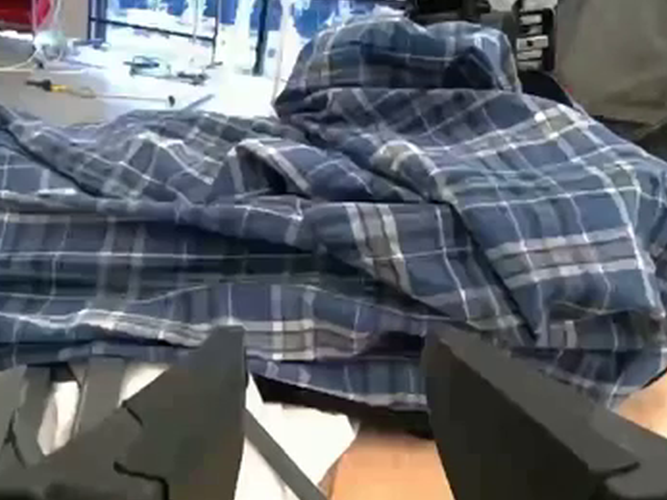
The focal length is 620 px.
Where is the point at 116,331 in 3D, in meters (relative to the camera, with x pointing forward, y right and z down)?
(0.356, -0.128, 0.048)

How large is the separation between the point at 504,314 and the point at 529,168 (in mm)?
120

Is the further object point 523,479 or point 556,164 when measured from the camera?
point 556,164

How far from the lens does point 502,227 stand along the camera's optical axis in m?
0.380

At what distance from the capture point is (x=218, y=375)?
8.1 cm

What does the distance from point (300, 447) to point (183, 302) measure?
11.4 cm

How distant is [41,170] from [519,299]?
35.6 cm

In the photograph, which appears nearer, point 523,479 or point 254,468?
point 523,479

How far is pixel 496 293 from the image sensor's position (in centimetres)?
37.5

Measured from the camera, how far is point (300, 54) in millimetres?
572

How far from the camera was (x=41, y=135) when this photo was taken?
485 millimetres

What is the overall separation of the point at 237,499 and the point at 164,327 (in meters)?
0.115

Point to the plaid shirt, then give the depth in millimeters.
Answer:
[300, 229], 385 millimeters

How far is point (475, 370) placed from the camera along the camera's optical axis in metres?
0.087

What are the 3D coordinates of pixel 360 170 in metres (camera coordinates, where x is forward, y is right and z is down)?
(0.430, 0.017, -0.055)

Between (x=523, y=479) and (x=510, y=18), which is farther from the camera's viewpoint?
(x=510, y=18)

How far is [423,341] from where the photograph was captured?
38.9cm

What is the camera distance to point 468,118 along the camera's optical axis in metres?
0.503
